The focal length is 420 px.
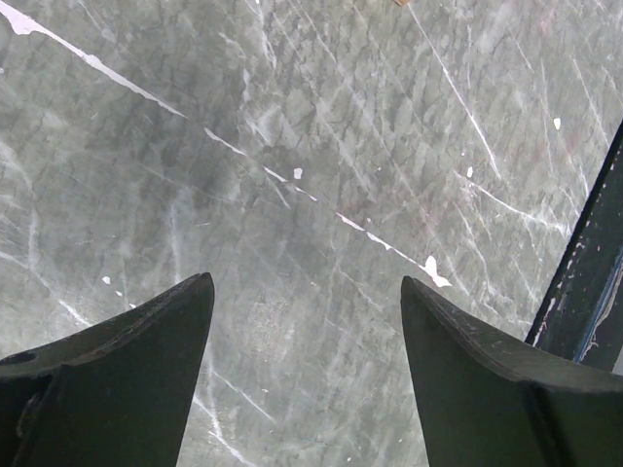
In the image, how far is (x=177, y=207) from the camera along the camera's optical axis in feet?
0.805

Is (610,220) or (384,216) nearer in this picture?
(384,216)

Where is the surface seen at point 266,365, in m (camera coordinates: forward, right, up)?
(0.273, -0.029, -0.086)

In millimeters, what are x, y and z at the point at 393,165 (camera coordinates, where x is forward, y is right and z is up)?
(298, 59, 48)

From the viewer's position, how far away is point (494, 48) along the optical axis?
0.324 meters

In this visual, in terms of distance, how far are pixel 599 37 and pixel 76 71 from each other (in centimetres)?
41.9

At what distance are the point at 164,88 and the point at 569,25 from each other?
341mm

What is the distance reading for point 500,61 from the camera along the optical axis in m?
0.327

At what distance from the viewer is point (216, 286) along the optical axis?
257 millimetres

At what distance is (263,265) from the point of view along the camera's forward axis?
10.54 inches

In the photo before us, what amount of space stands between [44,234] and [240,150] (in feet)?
0.377

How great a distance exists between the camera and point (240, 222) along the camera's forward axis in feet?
0.853

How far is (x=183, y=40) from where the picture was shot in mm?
239

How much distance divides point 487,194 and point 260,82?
198 mm

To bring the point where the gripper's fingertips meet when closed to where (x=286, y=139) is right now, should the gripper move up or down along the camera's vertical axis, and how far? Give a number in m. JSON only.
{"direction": "up", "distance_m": 0.078}

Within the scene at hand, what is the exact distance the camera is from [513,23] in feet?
1.079

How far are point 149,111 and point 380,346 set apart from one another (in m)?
0.218

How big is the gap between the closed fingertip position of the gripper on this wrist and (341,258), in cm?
14.1

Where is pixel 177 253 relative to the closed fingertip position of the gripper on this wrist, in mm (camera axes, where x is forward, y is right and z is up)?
(98, -76, 7)

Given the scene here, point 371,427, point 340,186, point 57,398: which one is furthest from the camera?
point 371,427

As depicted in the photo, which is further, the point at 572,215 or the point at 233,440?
the point at 572,215

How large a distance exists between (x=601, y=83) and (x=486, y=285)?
22.0cm

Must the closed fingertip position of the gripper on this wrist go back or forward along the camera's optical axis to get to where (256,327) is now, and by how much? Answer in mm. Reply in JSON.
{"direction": "forward", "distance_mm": 120}

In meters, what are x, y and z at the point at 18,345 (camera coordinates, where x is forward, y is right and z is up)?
(0.221, -0.152, -0.059)

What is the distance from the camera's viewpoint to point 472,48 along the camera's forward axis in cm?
31.5

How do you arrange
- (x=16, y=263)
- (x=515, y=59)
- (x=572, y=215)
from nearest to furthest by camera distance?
(x=16, y=263), (x=515, y=59), (x=572, y=215)

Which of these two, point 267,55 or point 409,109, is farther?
point 409,109
